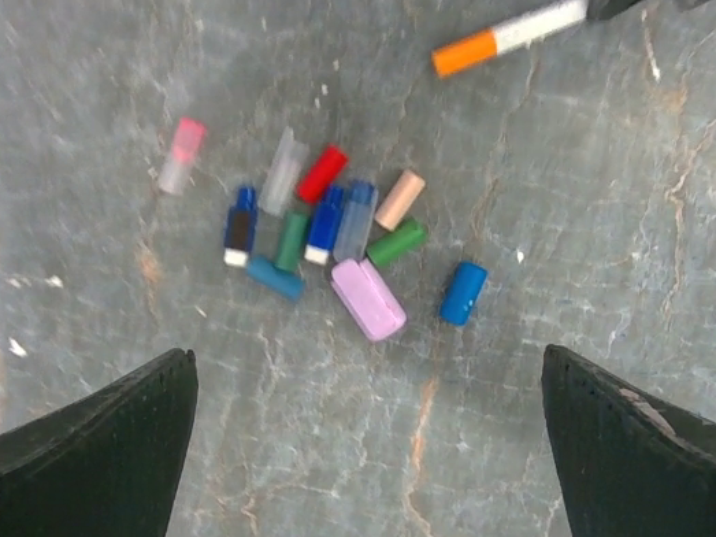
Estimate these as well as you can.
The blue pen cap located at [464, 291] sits 0.158 metres from the gripper's fingertips.
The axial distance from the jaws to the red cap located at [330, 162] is 0.158 metres.
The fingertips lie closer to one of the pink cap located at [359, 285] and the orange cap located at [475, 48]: the pink cap.
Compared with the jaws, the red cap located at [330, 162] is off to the left.
